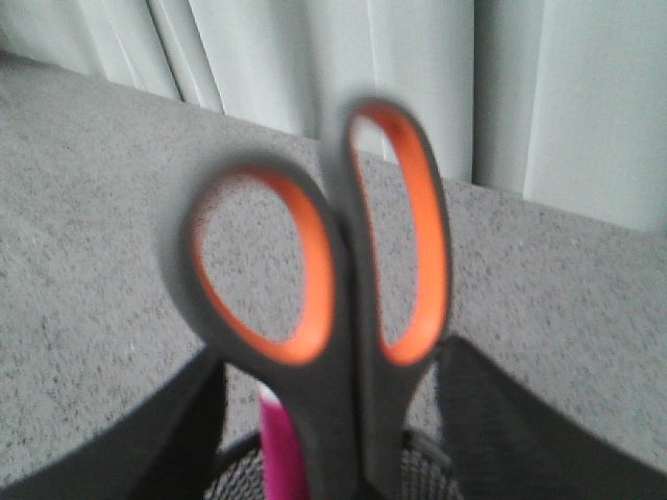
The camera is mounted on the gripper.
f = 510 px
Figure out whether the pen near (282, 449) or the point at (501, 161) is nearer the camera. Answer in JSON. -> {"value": "pen near (282, 449)"}
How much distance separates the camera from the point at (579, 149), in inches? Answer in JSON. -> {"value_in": 12}
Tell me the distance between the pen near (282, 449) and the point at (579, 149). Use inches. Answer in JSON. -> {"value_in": 11}
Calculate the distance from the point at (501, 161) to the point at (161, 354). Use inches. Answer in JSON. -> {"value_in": 10}
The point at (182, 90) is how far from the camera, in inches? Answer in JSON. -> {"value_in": 22}
